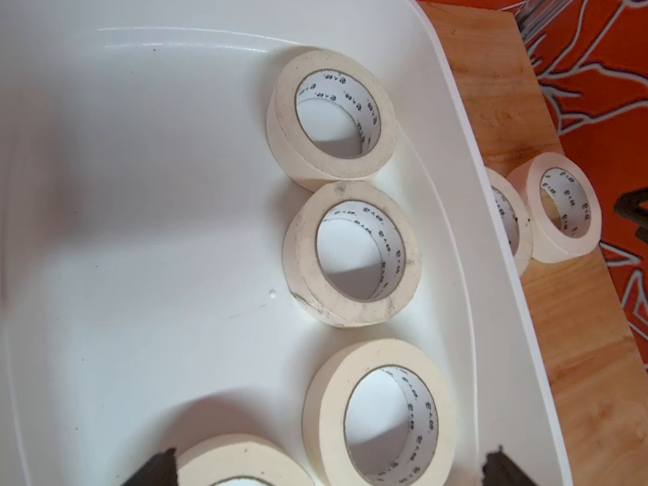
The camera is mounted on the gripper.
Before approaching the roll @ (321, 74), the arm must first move 0.00 meters left and 0.08 meters up.
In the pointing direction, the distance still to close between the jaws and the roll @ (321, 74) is 0.30 meters.
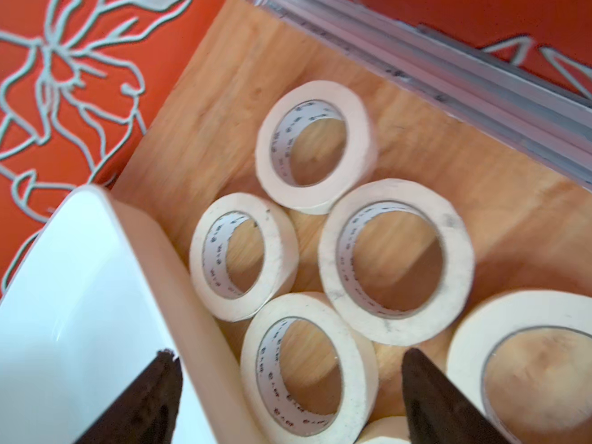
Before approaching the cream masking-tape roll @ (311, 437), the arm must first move 0.02 meters right and 0.17 meters down.
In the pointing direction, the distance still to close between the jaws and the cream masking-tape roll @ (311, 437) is 0.07 meters.
